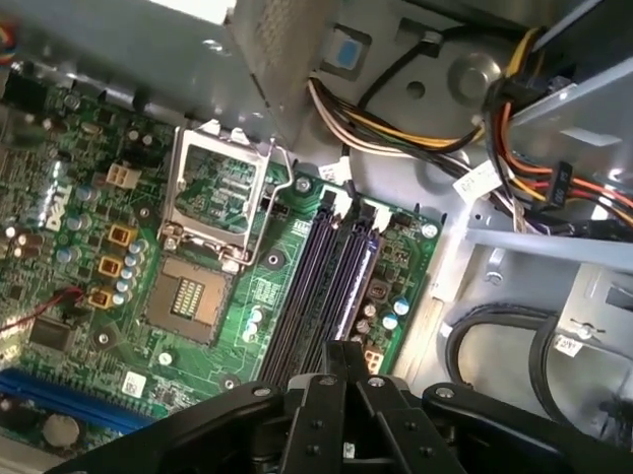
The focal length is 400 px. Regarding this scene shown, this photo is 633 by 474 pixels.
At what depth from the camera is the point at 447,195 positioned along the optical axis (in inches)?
8.85

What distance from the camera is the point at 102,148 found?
0.706 ft

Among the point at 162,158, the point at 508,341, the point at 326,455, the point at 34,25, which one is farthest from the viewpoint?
the point at 508,341

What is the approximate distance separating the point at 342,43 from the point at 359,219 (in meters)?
0.10

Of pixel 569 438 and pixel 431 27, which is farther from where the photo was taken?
pixel 431 27

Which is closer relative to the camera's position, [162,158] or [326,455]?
[326,455]

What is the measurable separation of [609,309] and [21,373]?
30.2cm

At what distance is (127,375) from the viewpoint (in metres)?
0.22

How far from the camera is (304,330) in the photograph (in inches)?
8.42

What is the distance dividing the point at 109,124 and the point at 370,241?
15.2 cm

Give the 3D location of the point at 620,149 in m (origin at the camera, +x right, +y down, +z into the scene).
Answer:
(0.121, -0.035, 0.159)

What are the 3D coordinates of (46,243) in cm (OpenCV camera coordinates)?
(-14.9, 0.3, 21.8)

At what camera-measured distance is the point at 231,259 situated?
0.21m

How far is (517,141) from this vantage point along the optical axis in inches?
7.37

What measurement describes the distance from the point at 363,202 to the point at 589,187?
0.11 meters

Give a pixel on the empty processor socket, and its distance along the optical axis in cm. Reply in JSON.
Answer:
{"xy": [191, 291], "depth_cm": 21.9}

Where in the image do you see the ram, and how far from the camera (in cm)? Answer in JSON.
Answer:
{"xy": [357, 283], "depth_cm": 19.5}

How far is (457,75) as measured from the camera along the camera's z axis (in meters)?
0.22

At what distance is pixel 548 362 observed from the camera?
23.5cm
